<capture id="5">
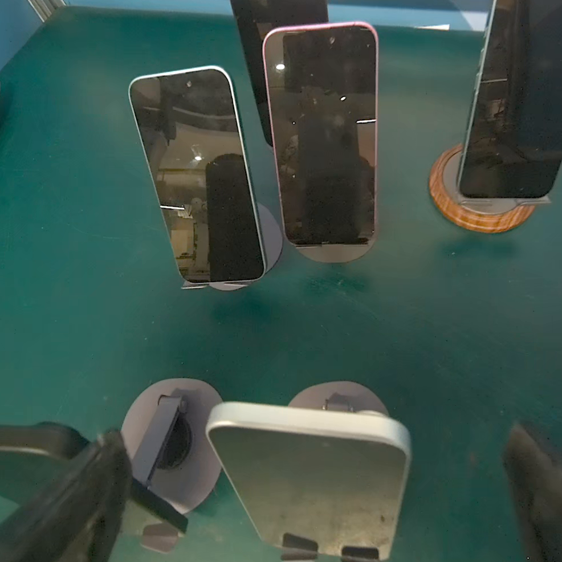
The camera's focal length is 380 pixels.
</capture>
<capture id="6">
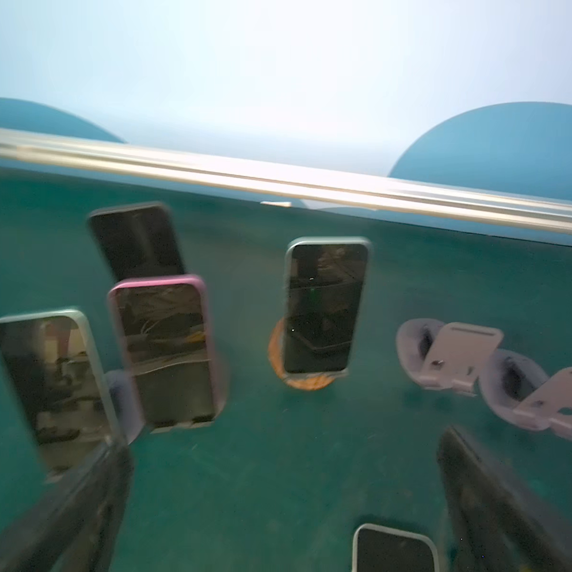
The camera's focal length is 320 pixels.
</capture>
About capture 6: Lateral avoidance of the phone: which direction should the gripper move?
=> Right
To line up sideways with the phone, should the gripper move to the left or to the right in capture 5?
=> Right
